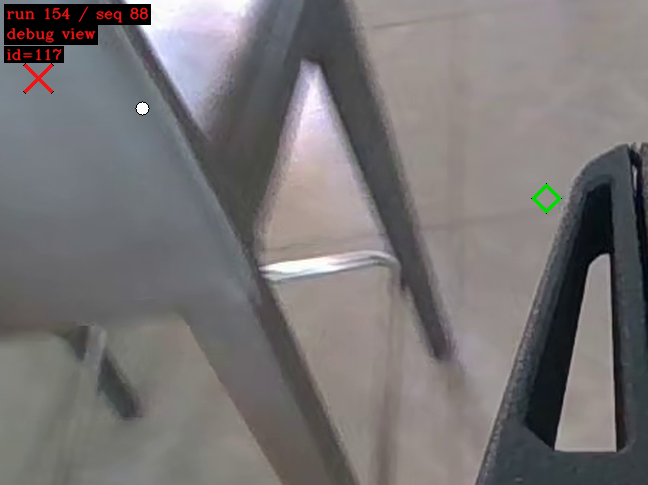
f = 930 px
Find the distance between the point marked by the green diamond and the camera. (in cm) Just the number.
128.5
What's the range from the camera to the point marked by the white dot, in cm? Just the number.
43.6
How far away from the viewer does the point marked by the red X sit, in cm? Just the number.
42.5
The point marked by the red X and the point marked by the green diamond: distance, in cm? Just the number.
96.1
